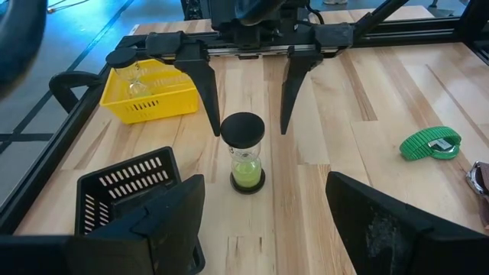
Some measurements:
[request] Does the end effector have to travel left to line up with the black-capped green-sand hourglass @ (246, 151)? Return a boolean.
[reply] true
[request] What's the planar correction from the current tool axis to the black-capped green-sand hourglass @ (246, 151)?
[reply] 1.0 cm to the left, then 4.3 cm down
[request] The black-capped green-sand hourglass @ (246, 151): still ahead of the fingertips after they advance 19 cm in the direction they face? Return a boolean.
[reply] false
